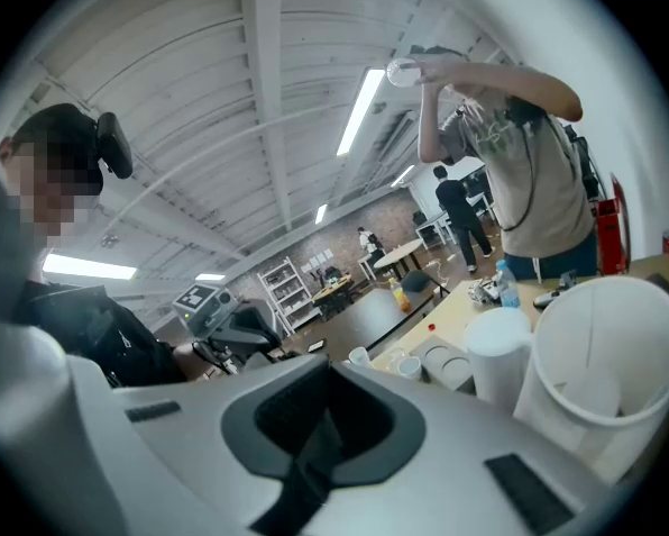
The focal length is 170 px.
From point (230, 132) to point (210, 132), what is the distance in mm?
237

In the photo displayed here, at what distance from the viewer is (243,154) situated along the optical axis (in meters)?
1.82

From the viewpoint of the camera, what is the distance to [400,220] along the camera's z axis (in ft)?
16.62

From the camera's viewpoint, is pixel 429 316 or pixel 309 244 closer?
pixel 429 316

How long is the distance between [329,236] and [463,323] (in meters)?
4.51

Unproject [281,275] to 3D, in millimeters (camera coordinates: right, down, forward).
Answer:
(-1526, 226, 4696)

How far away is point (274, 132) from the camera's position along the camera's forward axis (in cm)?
154.4

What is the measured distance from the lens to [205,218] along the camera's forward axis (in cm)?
247.9

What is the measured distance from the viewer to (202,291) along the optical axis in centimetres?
24.0

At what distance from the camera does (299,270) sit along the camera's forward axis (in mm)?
4794

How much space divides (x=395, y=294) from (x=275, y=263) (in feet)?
13.94

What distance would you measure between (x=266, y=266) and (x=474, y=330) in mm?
4943

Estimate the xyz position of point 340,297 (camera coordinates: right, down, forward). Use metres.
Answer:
(0.156, 0.729, 4.172)

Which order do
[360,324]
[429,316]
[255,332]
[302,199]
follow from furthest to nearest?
[302,199] → [360,324] → [429,316] → [255,332]

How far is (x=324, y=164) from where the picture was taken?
3.27m

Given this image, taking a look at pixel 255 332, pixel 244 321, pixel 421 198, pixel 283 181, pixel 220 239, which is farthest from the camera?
pixel 421 198

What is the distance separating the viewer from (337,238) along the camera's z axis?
492.1 centimetres

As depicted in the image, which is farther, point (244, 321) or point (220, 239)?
point (220, 239)

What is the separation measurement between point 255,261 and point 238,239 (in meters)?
0.83

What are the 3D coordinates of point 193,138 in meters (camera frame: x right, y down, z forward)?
(-1.422, -1.325, 1.150)

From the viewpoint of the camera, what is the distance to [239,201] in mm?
2729

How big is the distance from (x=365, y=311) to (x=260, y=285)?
159.81 inches
